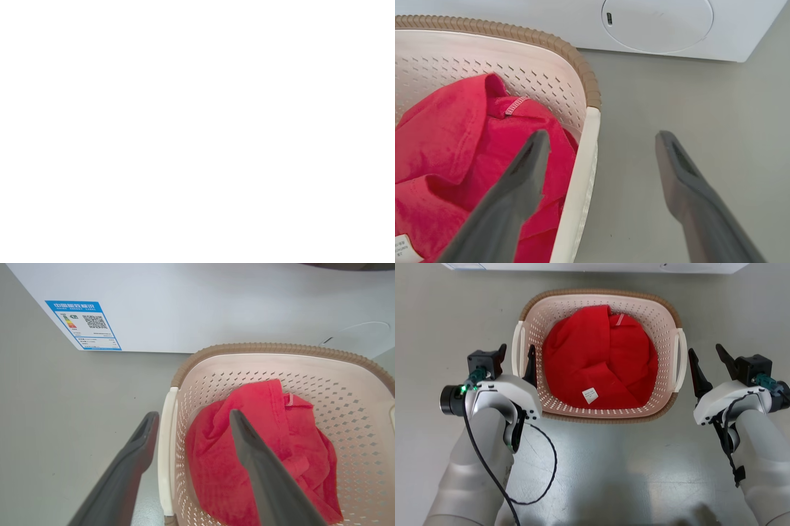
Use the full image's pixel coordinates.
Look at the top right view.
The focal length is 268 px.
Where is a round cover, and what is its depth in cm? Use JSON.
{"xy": [657, 14], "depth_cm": 32.2}
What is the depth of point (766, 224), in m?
0.294
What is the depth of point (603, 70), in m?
0.388
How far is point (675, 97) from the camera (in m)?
0.366
